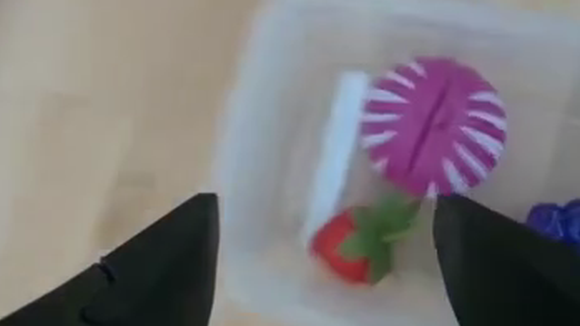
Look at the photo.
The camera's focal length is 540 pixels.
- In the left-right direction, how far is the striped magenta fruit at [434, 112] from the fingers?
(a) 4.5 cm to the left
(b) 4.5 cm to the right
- (b) 4.5 cm to the right
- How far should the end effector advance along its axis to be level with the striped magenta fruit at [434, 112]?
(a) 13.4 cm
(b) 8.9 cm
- (b) 8.9 cm
